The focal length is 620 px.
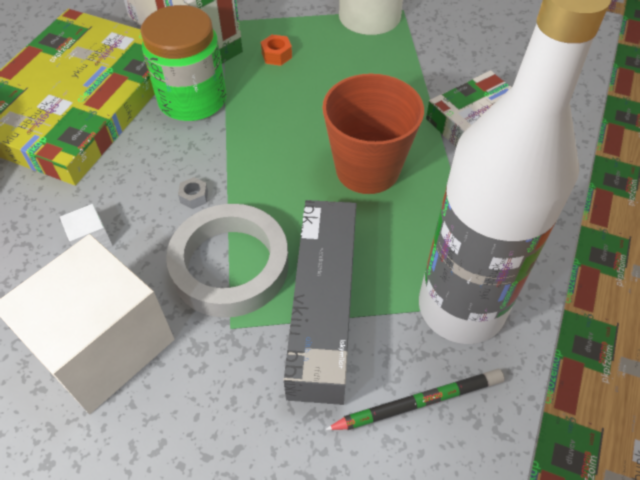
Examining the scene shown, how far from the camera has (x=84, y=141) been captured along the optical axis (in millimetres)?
619

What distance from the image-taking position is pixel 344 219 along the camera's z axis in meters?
0.546

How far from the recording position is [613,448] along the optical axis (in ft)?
4.377

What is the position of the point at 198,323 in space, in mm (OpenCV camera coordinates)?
(-104, 72, 536)

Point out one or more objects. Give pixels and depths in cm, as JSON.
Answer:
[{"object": "cup", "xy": [373, 121], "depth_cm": 62.5}]

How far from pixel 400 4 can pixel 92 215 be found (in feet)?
1.440

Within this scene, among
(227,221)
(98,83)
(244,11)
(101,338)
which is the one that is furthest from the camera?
(244,11)

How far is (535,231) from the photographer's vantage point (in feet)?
1.296

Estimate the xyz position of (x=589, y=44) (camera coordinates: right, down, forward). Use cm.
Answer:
(13.4, -9.7, 31.0)

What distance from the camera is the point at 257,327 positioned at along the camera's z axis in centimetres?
53.3

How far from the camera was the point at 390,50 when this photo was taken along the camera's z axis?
74.2 centimetres

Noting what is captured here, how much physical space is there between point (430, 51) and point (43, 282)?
1.661 ft

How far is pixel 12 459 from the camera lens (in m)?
0.470

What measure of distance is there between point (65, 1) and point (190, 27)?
29.4 cm

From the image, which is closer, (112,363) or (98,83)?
(112,363)

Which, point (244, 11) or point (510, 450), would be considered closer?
point (510, 450)

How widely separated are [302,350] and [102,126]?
32.7 centimetres

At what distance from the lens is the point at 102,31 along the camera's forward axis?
2.359ft
